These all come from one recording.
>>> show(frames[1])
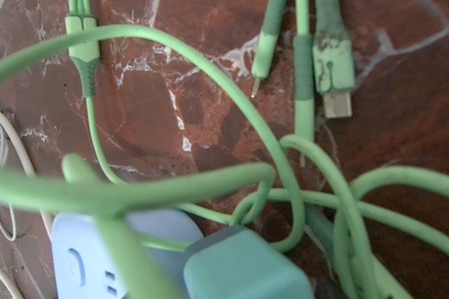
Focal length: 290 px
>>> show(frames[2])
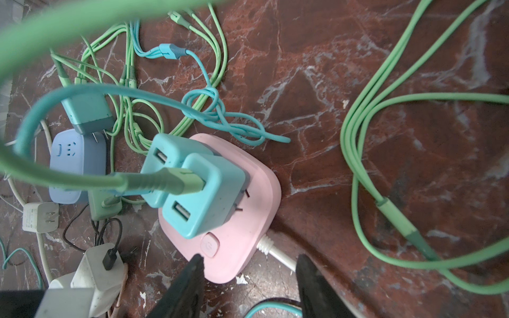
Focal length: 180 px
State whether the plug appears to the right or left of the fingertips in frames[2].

left

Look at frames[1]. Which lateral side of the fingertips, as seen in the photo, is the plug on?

right

